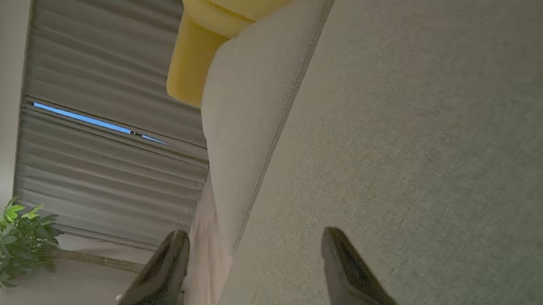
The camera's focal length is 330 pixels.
> Give me the range from the camera to point (108, 268). I need it in m. Number only.
3.36
> For my depth test, please say which of point (280, 168) and point (65, 66) is the farther object.
point (65, 66)
> What's the depth of point (22, 2) in this frame, in m? Number only.
3.18
> What distance is there between point (108, 268) and point (49, 284), in m? Number only.
0.59
> What's the distance to point (66, 282) from the camera position, in m? Number only.
3.04
> Estimate the distance from the camera to point (40, 292). I need it in m. Number only.
2.80
> Tell me the distance from the camera to point (49, 284). I need it in m. Number only.
2.93
